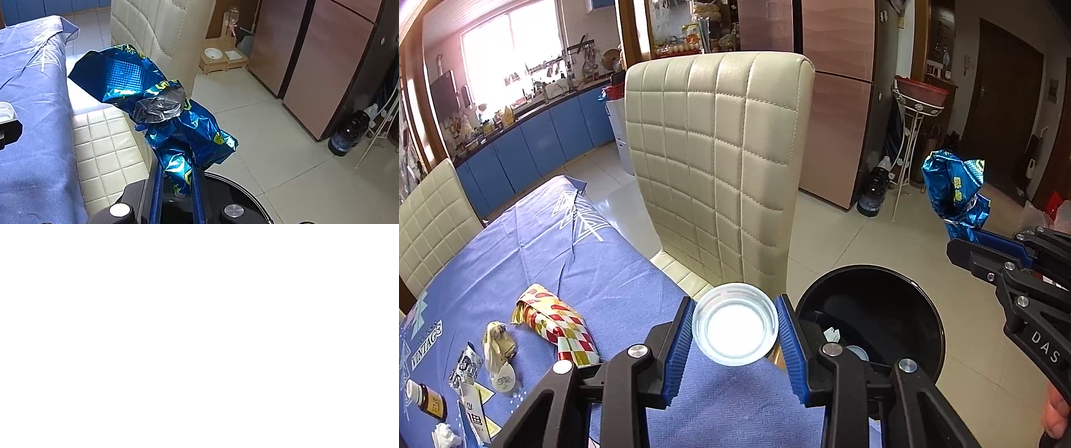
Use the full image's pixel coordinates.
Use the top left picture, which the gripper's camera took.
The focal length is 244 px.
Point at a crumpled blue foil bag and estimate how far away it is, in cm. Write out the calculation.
Position in the image: (152, 106)
Endpoints: (98, 51), (208, 167)
Apparent size = √((208 - 98)² + (167 - 51)²) = 160 px
True size ≈ 7.2 cm
Depth = focal length × true size / apparent size = 244 × 7.2 / 160 = 11.0 cm
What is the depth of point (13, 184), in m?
0.222
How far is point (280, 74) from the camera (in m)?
1.499
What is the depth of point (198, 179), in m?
0.097
